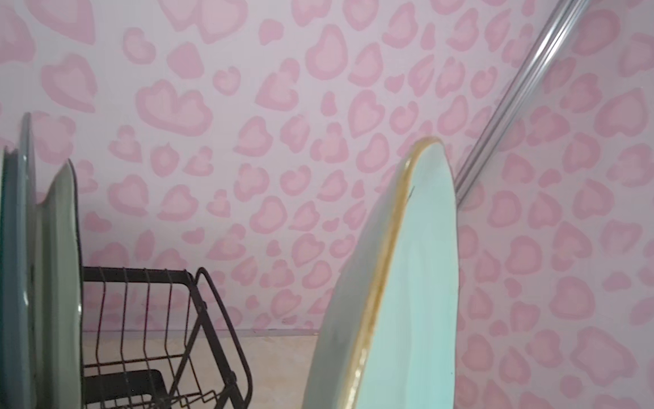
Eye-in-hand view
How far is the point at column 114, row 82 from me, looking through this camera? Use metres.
approx. 0.491 metres

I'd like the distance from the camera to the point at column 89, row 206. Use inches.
approx. 21.1 inches

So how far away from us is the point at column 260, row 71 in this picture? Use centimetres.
approx. 57.3 centimetres

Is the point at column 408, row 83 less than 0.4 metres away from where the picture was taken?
no

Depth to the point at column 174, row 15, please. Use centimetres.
approx. 49.5 centimetres

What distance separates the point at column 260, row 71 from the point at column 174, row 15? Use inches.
approx. 5.0 inches

